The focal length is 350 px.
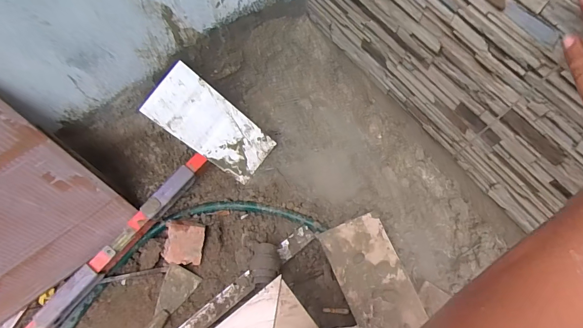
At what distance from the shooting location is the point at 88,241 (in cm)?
63.6

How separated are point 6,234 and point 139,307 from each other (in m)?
0.25

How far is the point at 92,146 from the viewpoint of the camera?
62.0cm

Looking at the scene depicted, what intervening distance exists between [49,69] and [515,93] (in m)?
0.60

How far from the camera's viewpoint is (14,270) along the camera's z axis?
57.1 cm

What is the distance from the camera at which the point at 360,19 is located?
0.58 m

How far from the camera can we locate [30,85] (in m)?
0.47

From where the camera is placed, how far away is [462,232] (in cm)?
66.0

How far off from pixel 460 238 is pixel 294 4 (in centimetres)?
54.6

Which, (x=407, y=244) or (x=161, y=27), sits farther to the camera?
(x=407, y=244)

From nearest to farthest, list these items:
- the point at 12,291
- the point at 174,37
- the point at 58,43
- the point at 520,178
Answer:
the point at 58,43 < the point at 520,178 < the point at 174,37 < the point at 12,291

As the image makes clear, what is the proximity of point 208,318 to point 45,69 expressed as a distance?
474 mm

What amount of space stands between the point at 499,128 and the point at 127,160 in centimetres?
64.3

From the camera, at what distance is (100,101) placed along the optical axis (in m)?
0.56

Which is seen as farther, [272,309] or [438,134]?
[438,134]

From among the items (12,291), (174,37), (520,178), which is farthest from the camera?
(12,291)

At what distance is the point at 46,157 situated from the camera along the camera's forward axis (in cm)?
50.5

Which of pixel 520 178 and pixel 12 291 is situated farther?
pixel 12 291

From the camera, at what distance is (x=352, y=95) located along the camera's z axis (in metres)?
0.75

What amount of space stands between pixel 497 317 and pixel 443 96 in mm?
379

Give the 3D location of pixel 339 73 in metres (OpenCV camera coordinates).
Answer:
(0.102, -0.194, 0.748)

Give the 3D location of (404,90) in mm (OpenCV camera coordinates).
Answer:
(192, -125, 597)

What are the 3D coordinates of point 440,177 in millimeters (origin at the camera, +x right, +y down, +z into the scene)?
(286, 27, 675)
